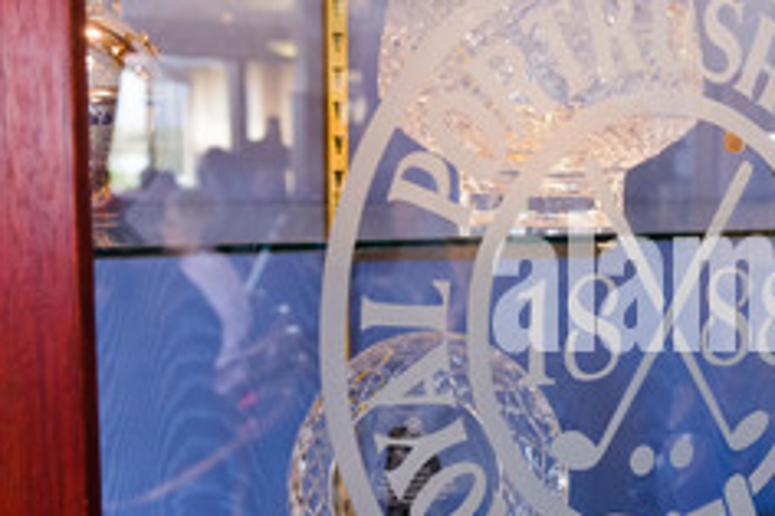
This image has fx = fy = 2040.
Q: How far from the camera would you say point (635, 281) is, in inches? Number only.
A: 63.7
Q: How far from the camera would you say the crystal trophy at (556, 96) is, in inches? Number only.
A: 61.5
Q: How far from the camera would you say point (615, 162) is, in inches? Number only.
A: 62.9
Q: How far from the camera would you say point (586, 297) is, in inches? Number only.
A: 62.7
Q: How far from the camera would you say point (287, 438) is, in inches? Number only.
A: 60.8
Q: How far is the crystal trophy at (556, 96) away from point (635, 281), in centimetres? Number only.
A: 16.2
